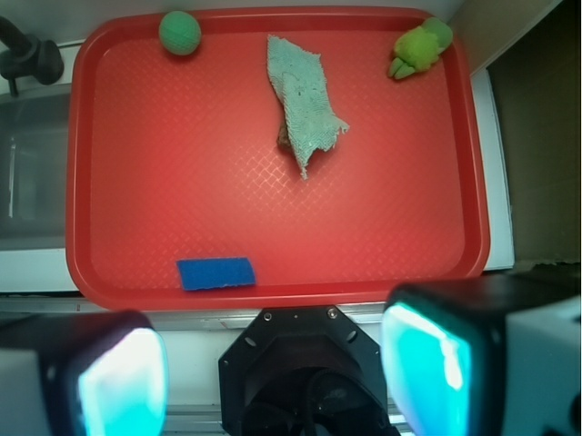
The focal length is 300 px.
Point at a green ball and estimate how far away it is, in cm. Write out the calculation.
Location: (180, 34)
Edge pixels: (159, 33), (201, 33)
Apparent span = 201 - 159 = 42 px
True span ≈ 4.1 cm
Depth = focal length × true span / apparent span = 300 × 4.1 / 42 = 29.3 cm
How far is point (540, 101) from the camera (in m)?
0.25
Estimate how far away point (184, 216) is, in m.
0.29
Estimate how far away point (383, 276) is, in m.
0.29
